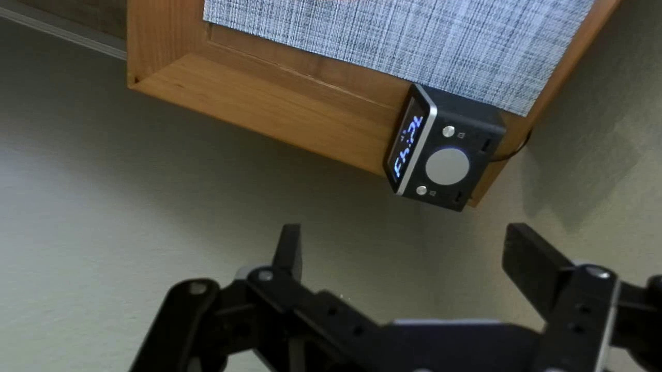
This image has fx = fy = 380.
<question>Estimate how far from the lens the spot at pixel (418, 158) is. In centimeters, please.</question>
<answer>Depth: 34.3 centimetres.</answer>
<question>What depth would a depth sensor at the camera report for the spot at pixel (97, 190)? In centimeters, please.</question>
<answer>About 59.6 centimetres.</answer>
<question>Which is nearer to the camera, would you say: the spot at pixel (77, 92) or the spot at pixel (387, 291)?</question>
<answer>The spot at pixel (387, 291) is the nearer one.</answer>
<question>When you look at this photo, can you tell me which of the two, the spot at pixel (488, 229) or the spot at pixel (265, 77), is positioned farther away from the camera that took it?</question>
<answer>The farther one is the spot at pixel (488, 229).</answer>
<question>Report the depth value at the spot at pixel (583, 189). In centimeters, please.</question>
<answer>Looks like 41.3 centimetres.</answer>
